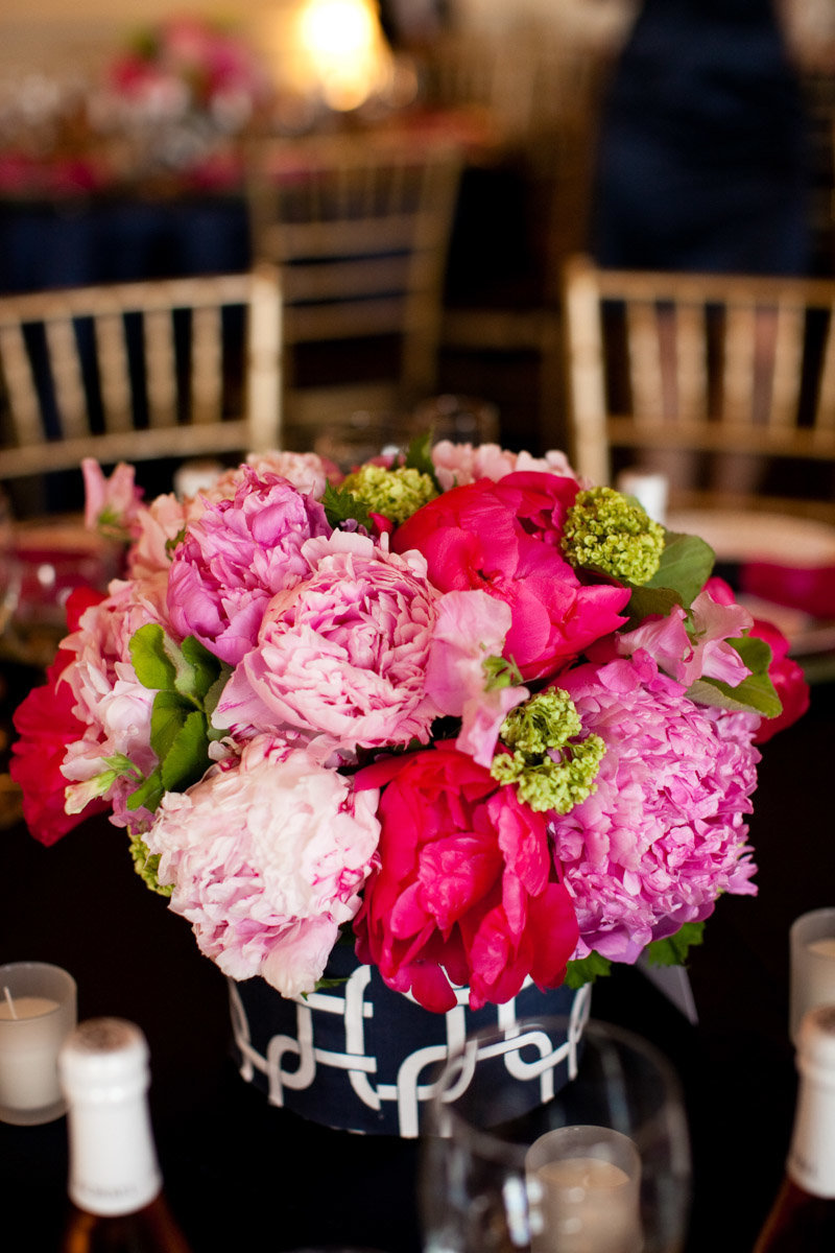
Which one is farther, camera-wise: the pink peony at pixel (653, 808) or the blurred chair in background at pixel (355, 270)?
The blurred chair in background
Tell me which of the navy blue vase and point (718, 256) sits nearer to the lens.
The navy blue vase
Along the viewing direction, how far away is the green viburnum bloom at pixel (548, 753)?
Approximately 81.3 centimeters
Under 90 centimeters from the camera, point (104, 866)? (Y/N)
N
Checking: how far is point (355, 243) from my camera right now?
Approximately 345.3 centimeters
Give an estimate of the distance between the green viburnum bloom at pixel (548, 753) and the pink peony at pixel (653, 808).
Approximately 5.3 centimeters
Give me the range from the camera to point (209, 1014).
Approximately 101.9 centimeters
